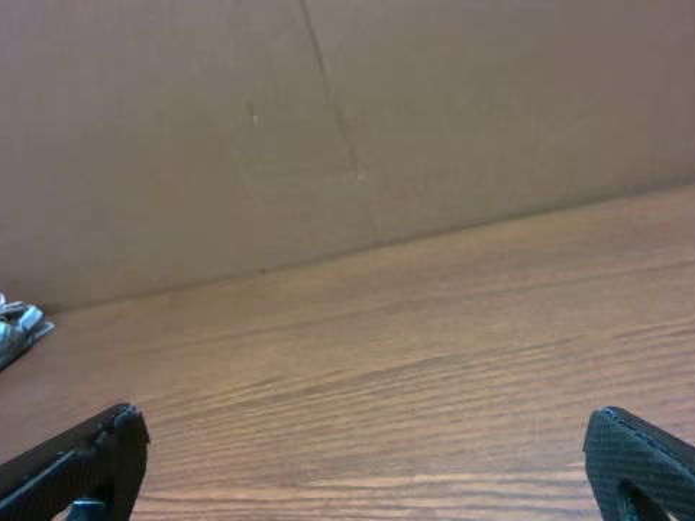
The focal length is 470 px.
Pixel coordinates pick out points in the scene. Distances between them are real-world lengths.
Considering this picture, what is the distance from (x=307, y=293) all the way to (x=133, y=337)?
24.8cm

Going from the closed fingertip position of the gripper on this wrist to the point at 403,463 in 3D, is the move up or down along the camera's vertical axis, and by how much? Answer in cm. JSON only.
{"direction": "down", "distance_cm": 10.4}

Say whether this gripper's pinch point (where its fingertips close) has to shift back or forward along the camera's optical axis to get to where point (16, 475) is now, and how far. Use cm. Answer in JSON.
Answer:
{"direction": "back", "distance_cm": 3.0}

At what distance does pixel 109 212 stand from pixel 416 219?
0.442 m

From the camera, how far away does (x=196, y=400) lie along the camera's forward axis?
464 millimetres

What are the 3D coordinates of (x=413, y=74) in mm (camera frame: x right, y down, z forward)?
(75, -212, 531)

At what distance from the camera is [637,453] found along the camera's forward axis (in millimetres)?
76

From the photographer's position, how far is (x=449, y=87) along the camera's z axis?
1.747 ft

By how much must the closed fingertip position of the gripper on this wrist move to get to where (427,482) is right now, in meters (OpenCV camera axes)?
(0.048, 0.109, 0.205)

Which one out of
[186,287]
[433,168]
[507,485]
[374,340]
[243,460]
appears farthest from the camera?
[186,287]

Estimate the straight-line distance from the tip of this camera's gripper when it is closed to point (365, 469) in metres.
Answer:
0.256

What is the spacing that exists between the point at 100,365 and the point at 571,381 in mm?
543

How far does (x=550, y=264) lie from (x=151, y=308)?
0.564 m

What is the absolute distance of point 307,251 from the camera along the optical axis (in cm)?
67.9

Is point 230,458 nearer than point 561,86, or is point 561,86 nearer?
point 230,458

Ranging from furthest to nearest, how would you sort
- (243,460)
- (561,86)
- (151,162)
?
1. (151,162)
2. (561,86)
3. (243,460)

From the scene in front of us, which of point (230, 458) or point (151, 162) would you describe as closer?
point (230, 458)

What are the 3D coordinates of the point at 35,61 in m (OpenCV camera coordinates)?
(-0.380, -0.243, 0.582)

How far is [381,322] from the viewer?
48.7 centimetres

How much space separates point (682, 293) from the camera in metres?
0.380

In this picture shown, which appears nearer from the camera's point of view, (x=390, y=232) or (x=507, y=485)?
(x=507, y=485)

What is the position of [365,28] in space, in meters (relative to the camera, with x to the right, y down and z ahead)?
(0.020, -0.255, 0.511)

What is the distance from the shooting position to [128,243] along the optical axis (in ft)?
2.355

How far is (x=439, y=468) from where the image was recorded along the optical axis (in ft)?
1.004

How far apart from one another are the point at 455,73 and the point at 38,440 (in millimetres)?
590

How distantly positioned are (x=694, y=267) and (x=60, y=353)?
2.519 feet

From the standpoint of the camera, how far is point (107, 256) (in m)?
0.736
